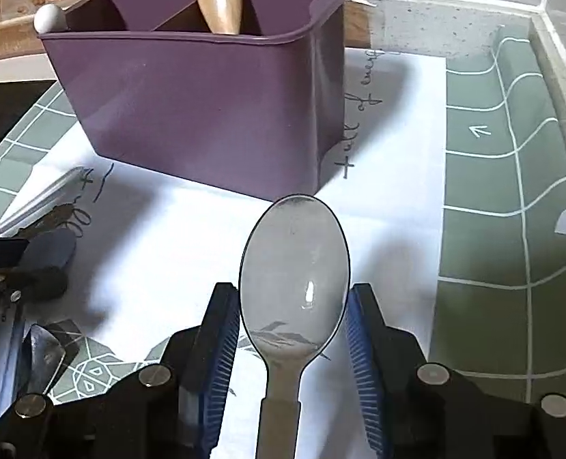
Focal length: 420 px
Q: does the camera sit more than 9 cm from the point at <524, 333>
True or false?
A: True
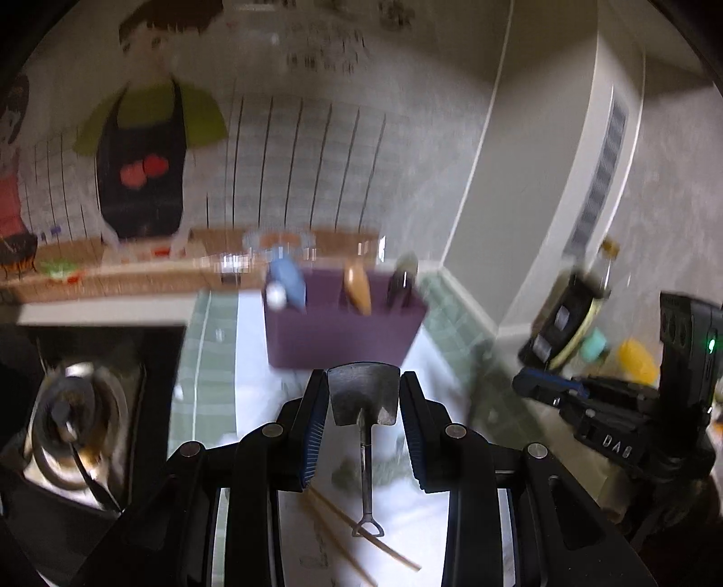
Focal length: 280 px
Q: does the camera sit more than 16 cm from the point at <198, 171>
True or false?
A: True
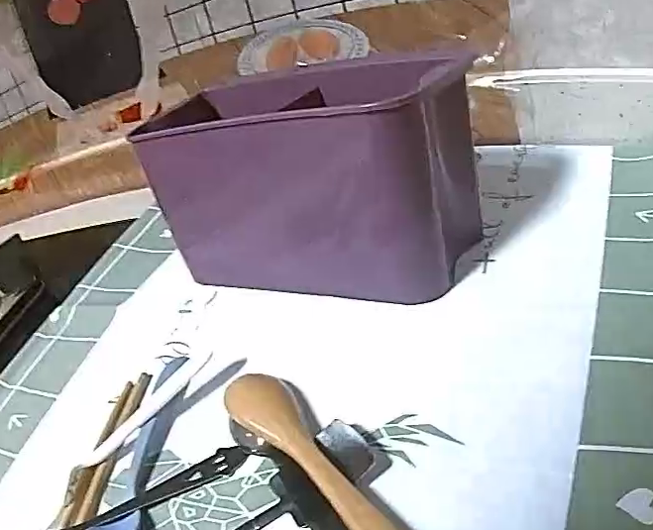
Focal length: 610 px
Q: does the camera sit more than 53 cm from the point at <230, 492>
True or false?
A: False
